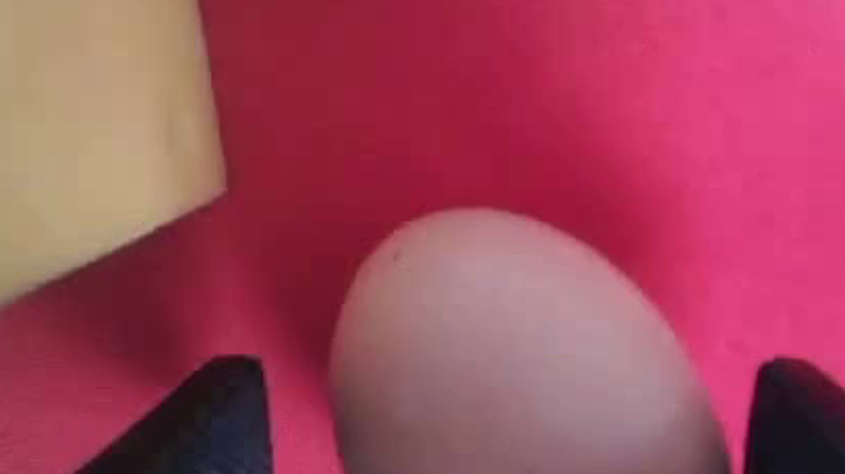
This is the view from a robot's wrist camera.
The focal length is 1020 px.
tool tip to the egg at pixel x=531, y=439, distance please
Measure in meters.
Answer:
0.021 m.
